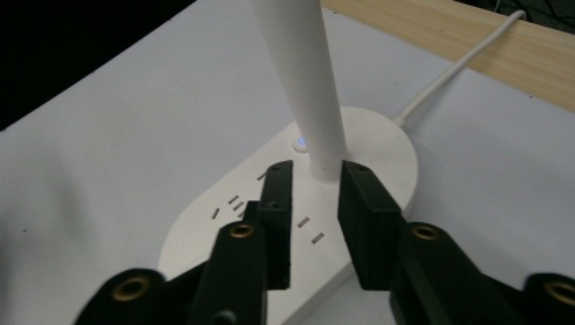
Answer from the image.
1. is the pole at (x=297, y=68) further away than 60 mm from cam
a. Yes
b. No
a
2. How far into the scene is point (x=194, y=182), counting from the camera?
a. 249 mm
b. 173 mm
a
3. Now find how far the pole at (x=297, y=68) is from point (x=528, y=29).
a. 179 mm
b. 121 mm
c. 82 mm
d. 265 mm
d
